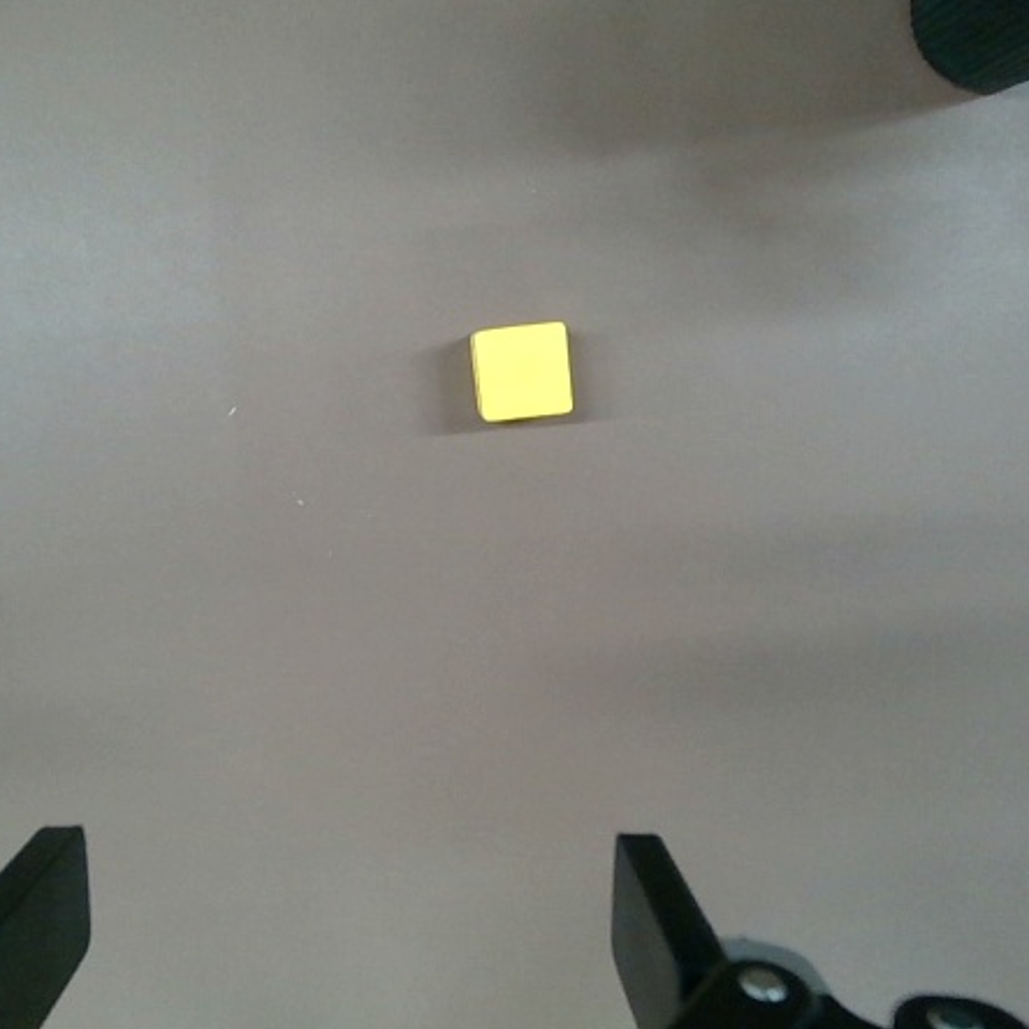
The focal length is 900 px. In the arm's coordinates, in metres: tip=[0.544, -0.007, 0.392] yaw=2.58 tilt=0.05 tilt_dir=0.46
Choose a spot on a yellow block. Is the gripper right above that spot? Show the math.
Yellow block: pixel (522, 374)
Spot straight below the gripper: (409, 527)
Gap right in the image ≈ 0.063 m
Gap up in the image ≈ 0.092 m
Image right, in the arm's axes = (cos(yaw), sin(yaw)) = (cos(2.58), sin(2.58)) = (-0.846, 0.533)
Image up, in the arm's axes = (-sin(yaw), cos(yaw)) = (-0.533, -0.846)
Move = gap right * image right + gap up * image up = 0.063 * (-0.846, 0.533) + 0.092 * (-0.533, -0.846) = (-0.102, -0.044) m
Target = tip + move = (0.544, -0.007) + (-0.102, -0.044) = (0.442, -0.051) m
Length of the move = sqrt((-0.102)^2 + (-0.044)^2) = 0.111 m
Lined up (within 0.02 m)? 0.111 >= 0.02, so no
